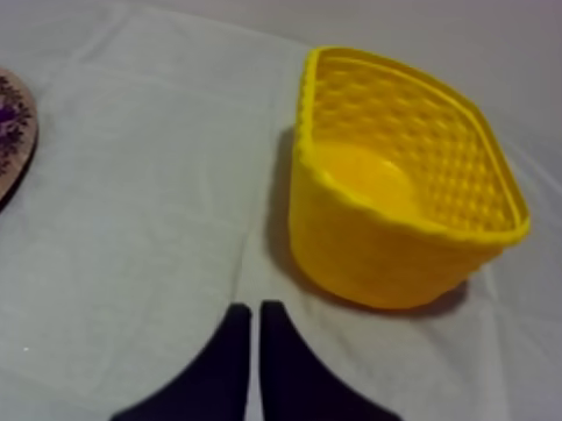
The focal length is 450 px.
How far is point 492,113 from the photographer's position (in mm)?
632

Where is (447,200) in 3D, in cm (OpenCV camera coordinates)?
(15.3, -0.9, 39.8)

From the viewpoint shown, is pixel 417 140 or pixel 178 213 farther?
pixel 417 140

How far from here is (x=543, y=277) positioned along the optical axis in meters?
0.415

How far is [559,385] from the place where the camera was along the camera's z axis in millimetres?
325

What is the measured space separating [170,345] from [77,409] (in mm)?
73

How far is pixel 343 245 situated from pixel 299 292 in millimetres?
64

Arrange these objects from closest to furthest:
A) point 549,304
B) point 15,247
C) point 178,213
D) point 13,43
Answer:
point 15,247, point 178,213, point 549,304, point 13,43

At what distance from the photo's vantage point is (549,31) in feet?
1.787

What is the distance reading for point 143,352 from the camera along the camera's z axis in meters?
0.260

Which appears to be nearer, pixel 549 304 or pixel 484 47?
pixel 549 304

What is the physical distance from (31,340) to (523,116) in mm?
706

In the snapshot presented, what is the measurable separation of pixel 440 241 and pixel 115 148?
0.275 m

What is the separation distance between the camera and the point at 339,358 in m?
0.295

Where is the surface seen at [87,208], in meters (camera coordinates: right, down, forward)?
(-0.146, -0.001, 0.322)

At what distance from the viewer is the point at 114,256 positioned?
301 millimetres

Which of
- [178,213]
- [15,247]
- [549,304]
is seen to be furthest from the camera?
[549,304]

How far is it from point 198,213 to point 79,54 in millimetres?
269

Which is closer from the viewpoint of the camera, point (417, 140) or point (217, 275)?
point (217, 275)

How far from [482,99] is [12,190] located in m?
0.627

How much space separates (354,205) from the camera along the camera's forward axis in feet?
0.820

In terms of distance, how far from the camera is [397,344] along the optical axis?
31.5 cm

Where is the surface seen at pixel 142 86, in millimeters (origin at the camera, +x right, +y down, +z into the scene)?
(-144, -129, 444)
